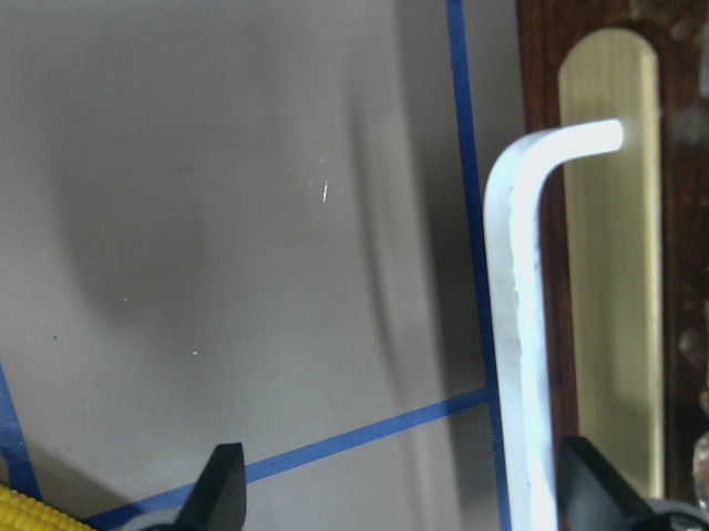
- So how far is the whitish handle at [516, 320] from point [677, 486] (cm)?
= 7.2
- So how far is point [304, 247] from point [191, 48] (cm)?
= 10.3
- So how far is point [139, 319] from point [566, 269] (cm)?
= 18.3
